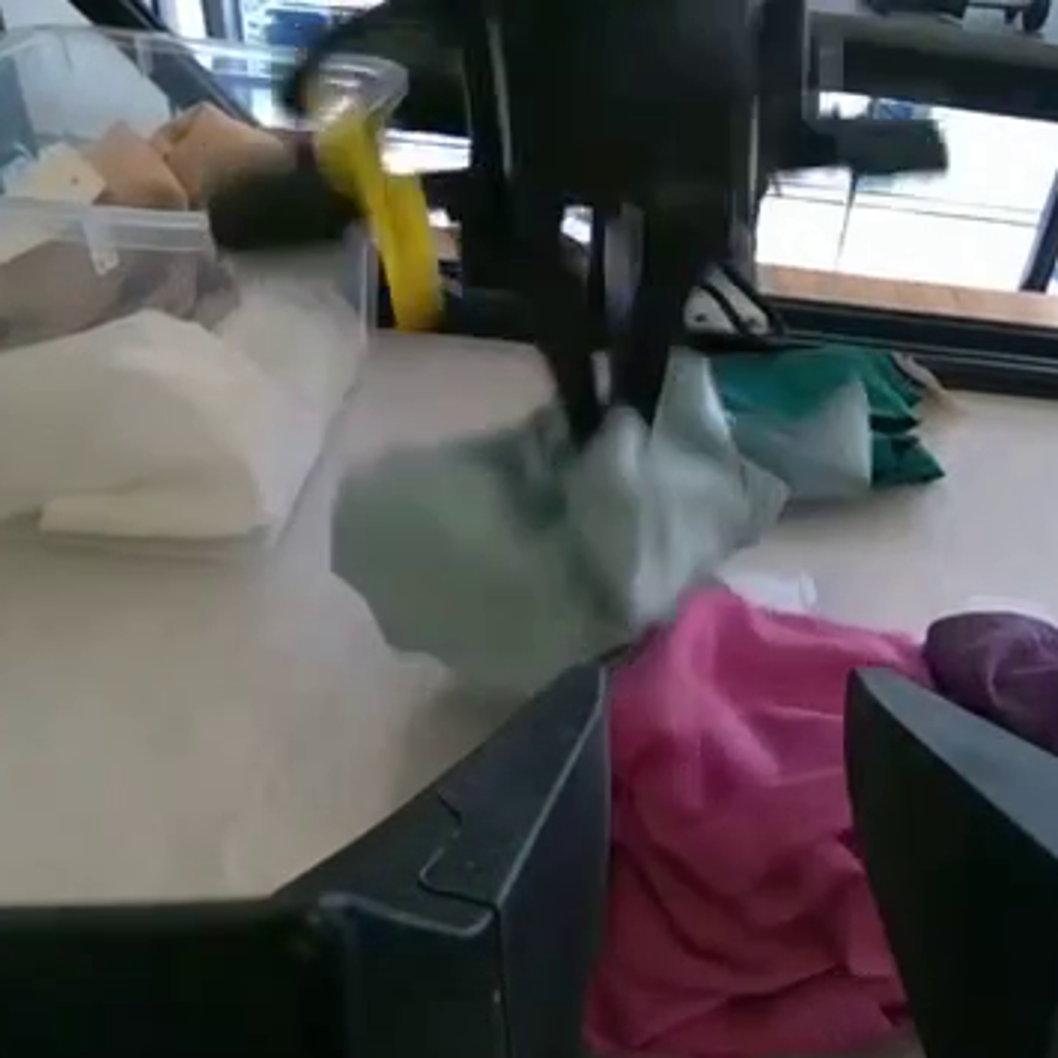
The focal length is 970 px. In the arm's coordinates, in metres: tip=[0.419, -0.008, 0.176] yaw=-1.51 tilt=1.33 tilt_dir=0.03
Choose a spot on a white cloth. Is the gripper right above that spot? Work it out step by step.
White cloth: at (93, 433)
Where the gripper would land: below the image
Error right in the image: about -0.207 m
Error up in the image: about 0.242 m
Image right, in the arm's axes = (cos(yaw), sin(yaw)) = (cos(-1.51), sin(-1.51)) = (0.061, -0.998)
Image up, in the arm's axes = (-sin(yaw), cos(yaw)) = (0.998, 0.061)
Move = error right * image right + error up * image up = -0.207 * (0.061, -0.998) + 0.242 * (0.998, 0.061) = (0.229, 0.221) m
New position = tip + move = (0.419, -0.008) + (0.229, 0.221) = (0.648, 0.213) m
Length of the move = sqrt(0.229^2 + 0.221^2) = 0.318 m
Lined up (within 0.02 m)? 0.318 >= 0.02, so no
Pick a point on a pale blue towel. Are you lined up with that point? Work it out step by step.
Pale blue towel: at (537, 537)
Where the gripper would land: below the image
Error right in the image: about -0.031 m
Error up in the image: about 0.142 m
Image right, in the arm's axes = (cos(yaw), sin(yaw)) = (cos(-1.51), sin(-1.51)) = (0.061, -0.998)
Image up, in the arm's axes = (-sin(yaw), cos(yaw)) = (0.998, 0.061)
Move = error right * image right + error up * image up = -0.031 * (0.061, -0.998) + 0.142 * (0.998, 0.061) = (0.140, 0.040) m
New position = tip + move = (0.419, -0.008) + (0.140, 0.040) = (0.559, 0.032) m
Length of the move = sqrt(0.140^2 + 0.040^2) = 0.146 m
Lined up (within 0.02 m)? 0.146 >= 0.02, so no
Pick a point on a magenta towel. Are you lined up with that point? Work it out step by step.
Magenta towel: at (719, 776)
Where the gripper would land: below the image
Error right in the image: about 0.021 m
Error up in the image: about 0.089 m
Image right, in the arm's axes = (cos(yaw), sin(yaw)) = (cos(-1.51), sin(-1.51)) = (0.061, -0.998)
Image up, in the arm's axes = (-sin(yaw), cos(yaw)) = (0.998, 0.061)
Move = error right * image right + error up * image up = 0.021 * (0.061, -0.998) + 0.089 * (0.998, 0.061) = (0.090, -0.016) m
New position = tip + move = (0.419, -0.008) + (0.090, -0.016) = (0.509, -0.024) m
Length of the move = sqrt(0.090^2 + (-0.016)^2) = 0.091 m
Lined up (within 0.02 m)? 0.091 >= 0.02, so no
